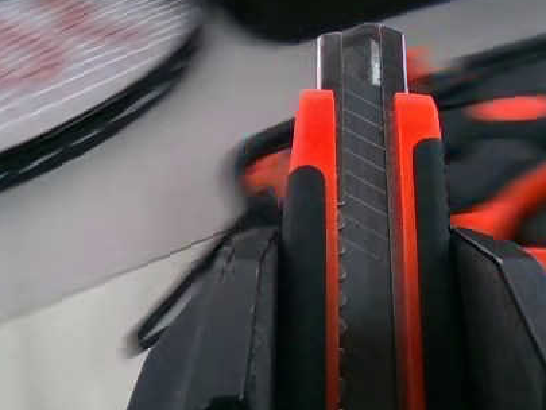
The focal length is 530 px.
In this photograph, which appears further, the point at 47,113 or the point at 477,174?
the point at 47,113

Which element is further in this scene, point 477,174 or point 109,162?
point 109,162

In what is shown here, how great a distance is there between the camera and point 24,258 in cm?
25.4

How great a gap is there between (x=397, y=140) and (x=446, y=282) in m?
0.029

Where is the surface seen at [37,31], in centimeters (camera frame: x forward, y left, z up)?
(40.9, 17.3, 12.7)

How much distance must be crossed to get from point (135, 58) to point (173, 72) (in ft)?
0.158

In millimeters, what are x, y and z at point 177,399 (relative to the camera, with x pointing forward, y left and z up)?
(58, 10, -21)

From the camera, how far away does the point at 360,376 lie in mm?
75

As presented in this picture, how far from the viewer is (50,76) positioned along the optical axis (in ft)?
1.188

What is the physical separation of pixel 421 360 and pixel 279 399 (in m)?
0.021

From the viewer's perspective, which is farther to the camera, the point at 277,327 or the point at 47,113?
the point at 47,113

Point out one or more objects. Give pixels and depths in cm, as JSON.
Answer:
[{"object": "orange-and-black utility knife", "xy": [356, 285], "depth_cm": 8.3}]

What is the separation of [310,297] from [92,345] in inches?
6.32

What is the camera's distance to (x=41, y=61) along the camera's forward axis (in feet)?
1.241

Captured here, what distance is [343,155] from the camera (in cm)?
9.6

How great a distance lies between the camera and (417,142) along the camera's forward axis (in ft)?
0.314

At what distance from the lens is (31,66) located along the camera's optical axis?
0.373m

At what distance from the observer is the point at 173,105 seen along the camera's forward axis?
1.084ft
